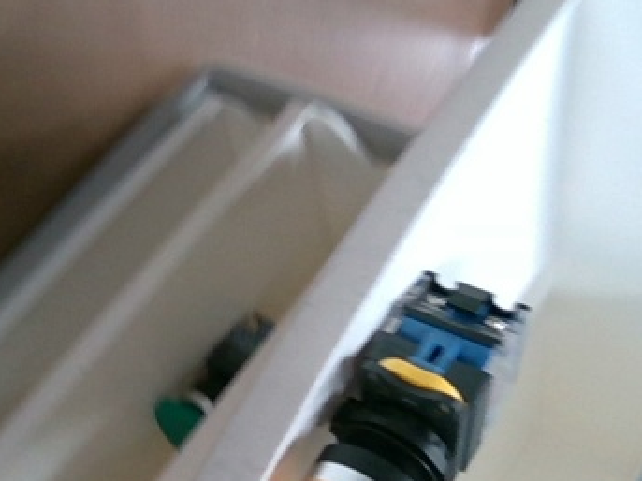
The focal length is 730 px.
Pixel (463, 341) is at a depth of 185 millimetres.
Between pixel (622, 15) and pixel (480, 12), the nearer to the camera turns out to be pixel (622, 15).
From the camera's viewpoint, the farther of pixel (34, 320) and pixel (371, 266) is pixel (34, 320).
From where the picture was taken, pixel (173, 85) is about 393 millimetres away.
